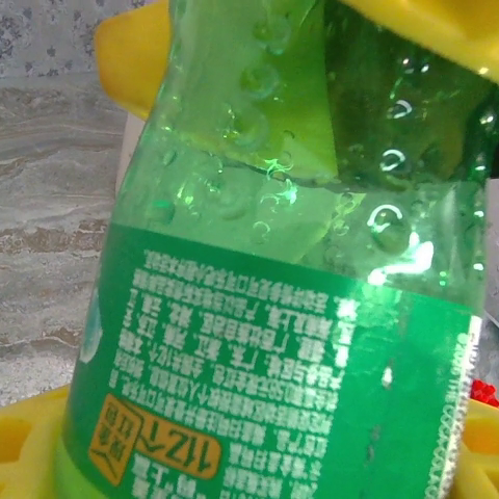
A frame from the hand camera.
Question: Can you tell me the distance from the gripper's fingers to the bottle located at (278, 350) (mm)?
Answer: Distance is 51 mm.

